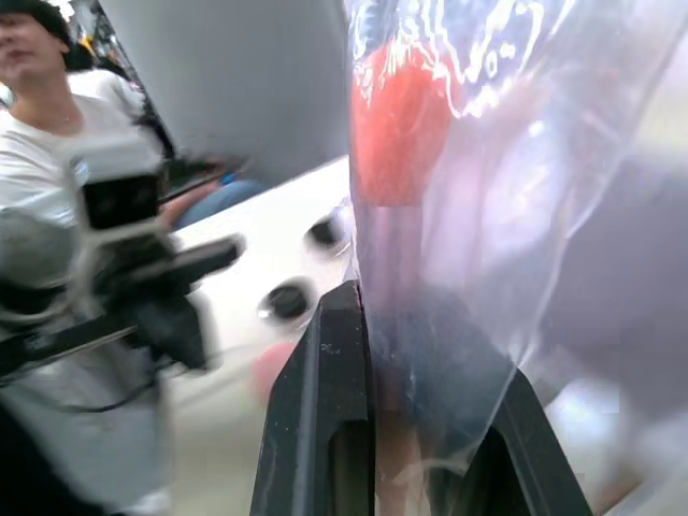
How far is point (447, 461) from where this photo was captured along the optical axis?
0.065 metres

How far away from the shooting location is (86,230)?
0.748ft

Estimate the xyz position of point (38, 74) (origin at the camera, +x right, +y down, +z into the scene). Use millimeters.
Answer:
(-647, -370, 881)

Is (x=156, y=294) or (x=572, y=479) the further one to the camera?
(x=156, y=294)

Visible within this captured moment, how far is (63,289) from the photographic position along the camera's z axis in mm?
312

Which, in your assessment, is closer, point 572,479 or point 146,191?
point 572,479

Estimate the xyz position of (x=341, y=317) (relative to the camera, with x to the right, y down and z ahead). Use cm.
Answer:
(-0.1, 1.1, 6.9)

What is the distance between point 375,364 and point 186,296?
19.2cm

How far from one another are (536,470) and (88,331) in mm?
258

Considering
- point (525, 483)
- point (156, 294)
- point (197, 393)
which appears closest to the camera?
point (525, 483)

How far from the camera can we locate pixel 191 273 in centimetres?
23.7

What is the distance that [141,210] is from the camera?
0.238 metres

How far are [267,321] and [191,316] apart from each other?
25.6 cm

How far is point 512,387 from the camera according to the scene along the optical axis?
0.214 ft

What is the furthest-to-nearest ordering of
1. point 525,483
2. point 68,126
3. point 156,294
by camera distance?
point 68,126
point 156,294
point 525,483

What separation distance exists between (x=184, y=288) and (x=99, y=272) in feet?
0.149

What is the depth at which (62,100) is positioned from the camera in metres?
0.934

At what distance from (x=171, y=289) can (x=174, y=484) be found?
0.223m

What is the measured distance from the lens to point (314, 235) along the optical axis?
56.1 centimetres

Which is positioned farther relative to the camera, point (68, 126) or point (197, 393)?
point (68, 126)

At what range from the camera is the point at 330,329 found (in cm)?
6.7

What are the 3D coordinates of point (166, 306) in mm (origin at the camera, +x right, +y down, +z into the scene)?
(-95, 29, 223)
